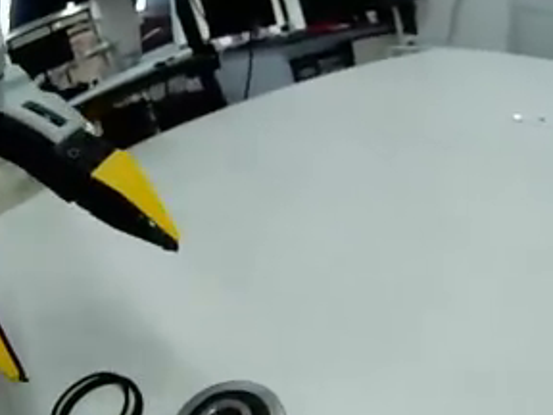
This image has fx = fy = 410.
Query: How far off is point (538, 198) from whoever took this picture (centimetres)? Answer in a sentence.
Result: Measured from the camera, point (538, 198) is 25.2 centimetres away.
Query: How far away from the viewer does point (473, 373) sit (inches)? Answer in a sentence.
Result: The estimated depth of point (473, 373) from the camera is 5.6 inches.
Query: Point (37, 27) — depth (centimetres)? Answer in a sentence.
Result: From the viewpoint of this photo, point (37, 27) is 364.8 centimetres away.
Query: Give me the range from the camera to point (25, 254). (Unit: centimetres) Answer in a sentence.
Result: Seen from the camera, point (25, 254) lies at a depth of 33.5 centimetres.
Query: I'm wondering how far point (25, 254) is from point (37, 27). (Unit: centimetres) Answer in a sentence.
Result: The real-world distance between point (37, 27) and point (25, 254) is approximately 457.0 centimetres.
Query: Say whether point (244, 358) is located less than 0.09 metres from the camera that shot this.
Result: no
